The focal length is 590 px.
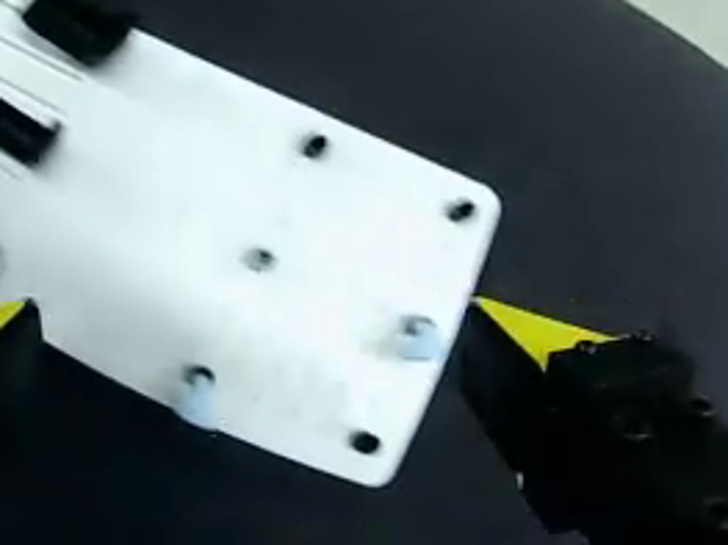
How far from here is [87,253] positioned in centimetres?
24.5

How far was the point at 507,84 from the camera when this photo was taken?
312mm

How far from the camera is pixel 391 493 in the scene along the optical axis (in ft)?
0.891

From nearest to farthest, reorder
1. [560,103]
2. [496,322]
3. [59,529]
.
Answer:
[496,322]
[59,529]
[560,103]

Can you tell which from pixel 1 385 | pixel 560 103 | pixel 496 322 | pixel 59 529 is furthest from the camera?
pixel 560 103

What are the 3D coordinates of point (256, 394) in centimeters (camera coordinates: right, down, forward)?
(-4.6, 5.6, 25.8)

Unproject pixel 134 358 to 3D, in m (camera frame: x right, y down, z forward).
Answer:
(-0.099, 0.042, 0.247)

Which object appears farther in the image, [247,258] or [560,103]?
[560,103]

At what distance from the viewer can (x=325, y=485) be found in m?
0.264

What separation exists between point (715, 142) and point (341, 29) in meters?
0.271

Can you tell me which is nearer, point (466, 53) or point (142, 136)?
point (142, 136)

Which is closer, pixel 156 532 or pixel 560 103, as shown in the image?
pixel 156 532

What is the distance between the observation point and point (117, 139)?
253 mm

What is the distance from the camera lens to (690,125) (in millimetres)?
345

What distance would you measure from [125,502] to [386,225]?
17.9 centimetres

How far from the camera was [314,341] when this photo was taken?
26.7cm

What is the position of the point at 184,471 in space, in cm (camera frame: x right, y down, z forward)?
(-7.6, 9.5, 25.0)

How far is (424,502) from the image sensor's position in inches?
10.84

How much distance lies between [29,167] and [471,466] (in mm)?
259

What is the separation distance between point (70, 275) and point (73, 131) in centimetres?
7.0

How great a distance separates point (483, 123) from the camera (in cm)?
30.5

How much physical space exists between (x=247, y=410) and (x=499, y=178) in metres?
0.171
